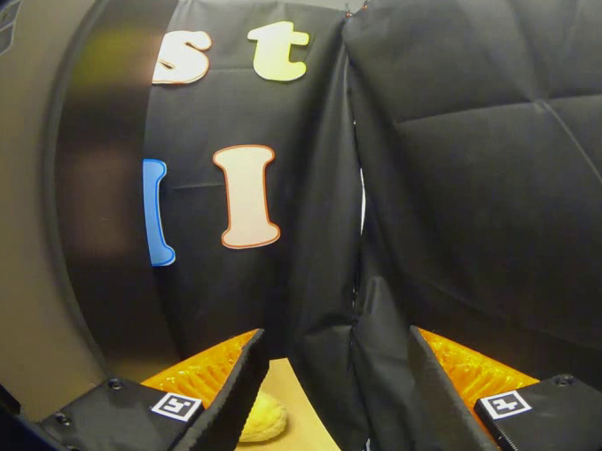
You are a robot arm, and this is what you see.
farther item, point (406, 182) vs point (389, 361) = point (389, 361)
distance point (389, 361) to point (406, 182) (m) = 0.602
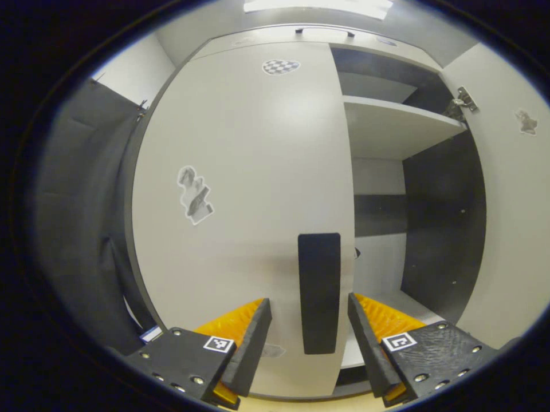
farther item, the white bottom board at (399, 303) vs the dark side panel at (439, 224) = white bottom board
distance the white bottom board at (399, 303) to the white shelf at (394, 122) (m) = 0.499
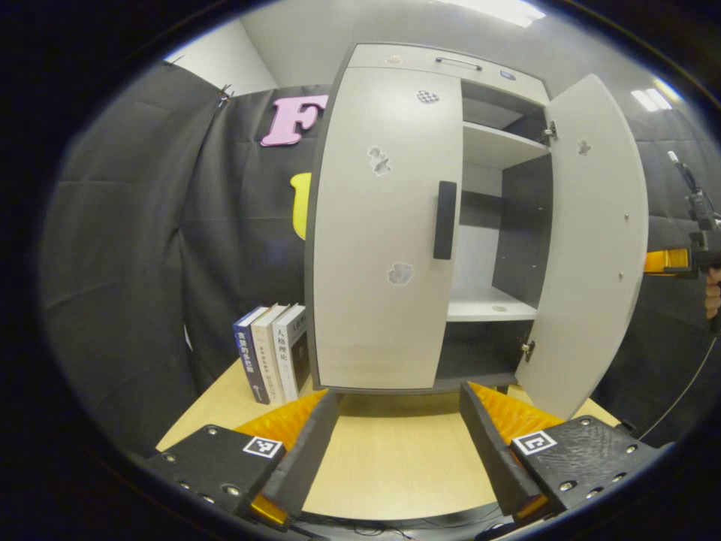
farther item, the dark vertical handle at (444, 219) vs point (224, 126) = point (224, 126)
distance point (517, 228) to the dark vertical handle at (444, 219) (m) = 0.365
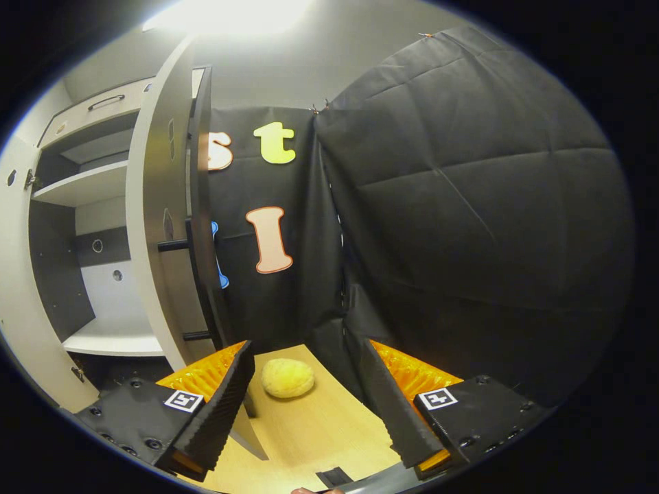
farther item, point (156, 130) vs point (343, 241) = point (343, 241)
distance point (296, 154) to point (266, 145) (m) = 0.154
